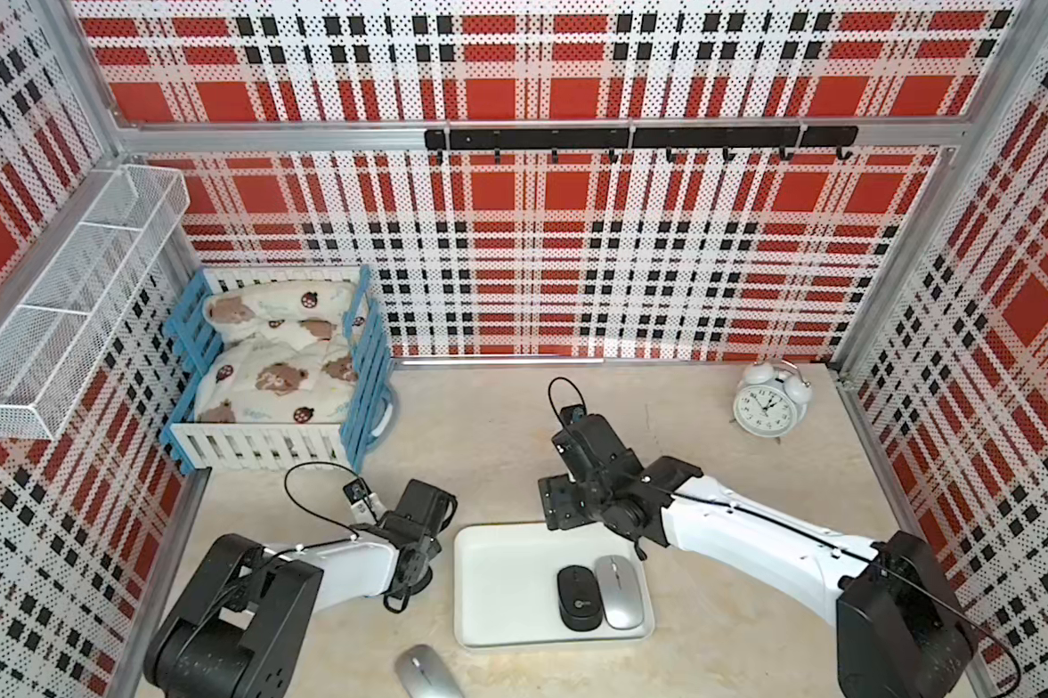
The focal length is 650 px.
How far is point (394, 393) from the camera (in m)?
1.189
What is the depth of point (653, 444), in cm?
111.6
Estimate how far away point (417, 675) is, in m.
0.854
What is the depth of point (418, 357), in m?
1.294
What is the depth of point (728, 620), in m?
0.915
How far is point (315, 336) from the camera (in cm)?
115.3
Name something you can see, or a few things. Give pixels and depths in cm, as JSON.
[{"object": "white twin-bell alarm clock", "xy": [771, 401], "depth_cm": 106.5}, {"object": "bear print pillow", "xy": [317, 311], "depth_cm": 109.5}, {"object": "blue white toy crib", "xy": [268, 367], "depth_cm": 109.1}, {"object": "bear print blanket", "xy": [245, 379], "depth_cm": 108.8}]
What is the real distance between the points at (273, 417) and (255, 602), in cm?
56.3
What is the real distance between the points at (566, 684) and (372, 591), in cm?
34.1
